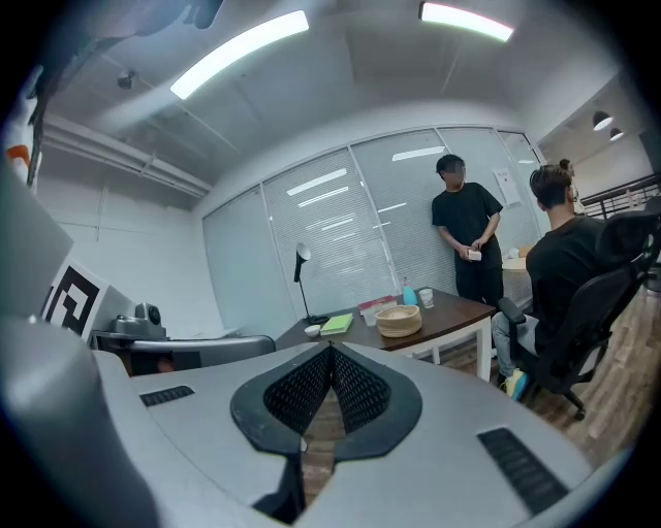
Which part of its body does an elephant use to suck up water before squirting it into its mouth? An elephant uses its trunk to suck up water.
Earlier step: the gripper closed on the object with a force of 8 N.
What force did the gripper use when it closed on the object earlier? It used a force of 8 N.
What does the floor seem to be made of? Wood or wood-look planks
How far does the camera sit from pixel (395, 377)? Reply in plain English. About 0.06 m.
how far away is pixel (283, 290) from the camera in this shot
Reply in plain English. Around 1.58 m.
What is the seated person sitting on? The seated person is on a black office chair.
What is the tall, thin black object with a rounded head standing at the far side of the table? It looks like a desk lamp.
the depth at the spot @ (400, 321)? Reply in plain English. It's 0.56 m away.
Pixel (458, 171) or pixel (214, 292): which one is farther away from the camera? Reply in plain English. Pixel (214, 292) is the more distant one.
